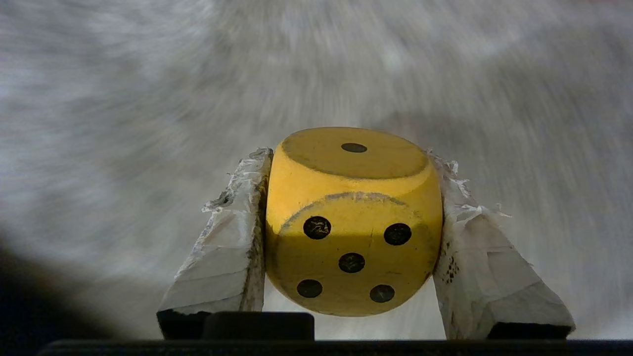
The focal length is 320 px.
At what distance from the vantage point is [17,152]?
0.279 metres

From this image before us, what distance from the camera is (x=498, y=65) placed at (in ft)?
0.584

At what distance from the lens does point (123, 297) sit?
15.39 inches

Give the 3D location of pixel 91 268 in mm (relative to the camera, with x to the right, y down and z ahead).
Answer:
(-262, 103, 367)

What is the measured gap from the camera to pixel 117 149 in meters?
0.259

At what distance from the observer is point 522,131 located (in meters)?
0.196

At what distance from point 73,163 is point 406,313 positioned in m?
0.338

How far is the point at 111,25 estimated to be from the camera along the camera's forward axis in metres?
0.201

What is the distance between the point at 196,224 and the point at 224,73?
0.149 meters

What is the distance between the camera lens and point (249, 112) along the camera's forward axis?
0.221 meters

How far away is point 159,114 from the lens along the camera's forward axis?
23.3 centimetres

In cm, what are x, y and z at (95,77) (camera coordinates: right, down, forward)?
(-15.7, -7.3, 22.4)

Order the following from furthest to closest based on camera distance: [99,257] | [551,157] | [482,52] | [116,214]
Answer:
[99,257] → [116,214] → [551,157] → [482,52]

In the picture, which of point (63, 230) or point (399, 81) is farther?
point (63, 230)

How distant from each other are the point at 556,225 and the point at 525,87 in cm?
11.3

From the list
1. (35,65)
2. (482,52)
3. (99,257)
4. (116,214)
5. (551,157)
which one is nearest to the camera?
(482,52)

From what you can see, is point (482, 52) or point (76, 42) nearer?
point (482, 52)

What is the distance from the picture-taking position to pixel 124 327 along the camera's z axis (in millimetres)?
435

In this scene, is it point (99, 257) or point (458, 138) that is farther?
point (99, 257)

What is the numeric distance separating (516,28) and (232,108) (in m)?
0.176

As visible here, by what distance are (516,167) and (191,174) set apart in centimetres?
24.2

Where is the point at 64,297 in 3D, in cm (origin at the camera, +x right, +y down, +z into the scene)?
(-32.9, 15.3, 41.2)

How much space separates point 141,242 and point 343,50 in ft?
0.908
